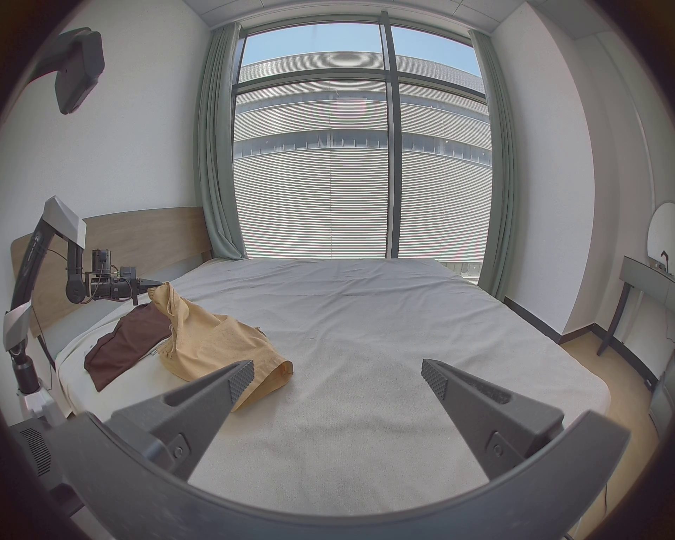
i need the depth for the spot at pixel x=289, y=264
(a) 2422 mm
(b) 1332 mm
b
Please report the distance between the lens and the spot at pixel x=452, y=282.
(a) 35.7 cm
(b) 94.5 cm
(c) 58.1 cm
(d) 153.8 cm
b
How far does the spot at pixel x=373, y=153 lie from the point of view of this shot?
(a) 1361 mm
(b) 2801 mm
a
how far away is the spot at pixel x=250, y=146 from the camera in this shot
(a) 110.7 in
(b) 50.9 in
b
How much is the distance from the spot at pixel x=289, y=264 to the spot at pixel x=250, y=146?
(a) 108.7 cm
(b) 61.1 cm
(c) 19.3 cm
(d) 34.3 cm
a
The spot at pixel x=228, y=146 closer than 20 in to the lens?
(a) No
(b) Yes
a
